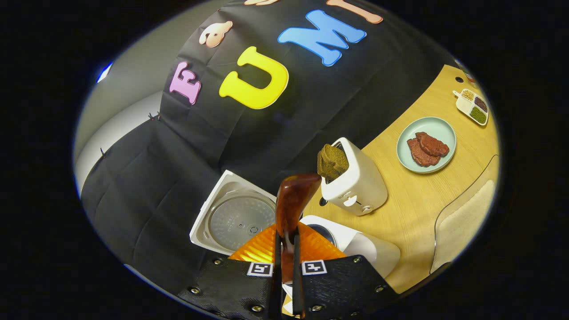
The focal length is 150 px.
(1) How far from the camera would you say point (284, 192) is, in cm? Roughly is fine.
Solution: 9cm
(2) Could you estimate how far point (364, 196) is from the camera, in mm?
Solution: 303mm
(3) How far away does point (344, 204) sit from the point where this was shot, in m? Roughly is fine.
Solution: 0.32m
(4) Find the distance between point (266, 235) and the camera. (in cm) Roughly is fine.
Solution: 11cm
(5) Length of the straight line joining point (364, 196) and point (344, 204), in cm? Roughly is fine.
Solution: 5cm
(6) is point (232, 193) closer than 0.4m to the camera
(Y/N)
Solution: Y
